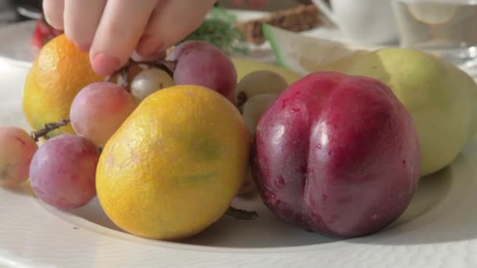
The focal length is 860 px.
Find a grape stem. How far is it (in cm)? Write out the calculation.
Position in the image: (149, 64)
Edge pixels: (104, 79), (176, 62)
Apparent size = sqrt((176 - 104)^2 + (79 - 62)^2) = 74 px
Real size ≈ 3.2 cm
Depth = focal length * real size / apparent size = 860 * 3.2 / 74 = 37.2 cm
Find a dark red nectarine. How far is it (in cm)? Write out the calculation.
Position in the image: (336, 155)
Edge pixels: (258, 127), (416, 183)
Apparent size = sqrt((416 - 258)^2 + (183 - 127)^2) = 168 px
Real size ≈ 6.0 cm
Depth = focal length * real size / apparent size = 860 * 6.0 / 168 = 30.7 cm
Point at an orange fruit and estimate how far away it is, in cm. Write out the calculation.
Position in the image: (173, 164)
Edge pixels: (117, 225), (230, 103)
Apparent size = sqrt((230 - 117)^2 + (225 - 103)^2) = 166 px
Real size ≈ 6.0 cm
Depth = focal length * real size / apparent size = 860 * 6.0 / 166 = 31.1 cm
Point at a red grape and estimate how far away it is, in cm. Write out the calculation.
Position in the image: (65, 172)
Edge pixels: (56, 207), (74, 135)
Apparent size = sqrt((74 - 56)^2 + (207 - 135)^2) = 74 px
Real size ≈ 2.9 cm
Depth = focal length * real size / apparent size = 860 * 2.9 / 74 = 33.7 cm
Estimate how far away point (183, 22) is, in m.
0.373
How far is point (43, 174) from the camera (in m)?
0.335
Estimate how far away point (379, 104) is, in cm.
30.5
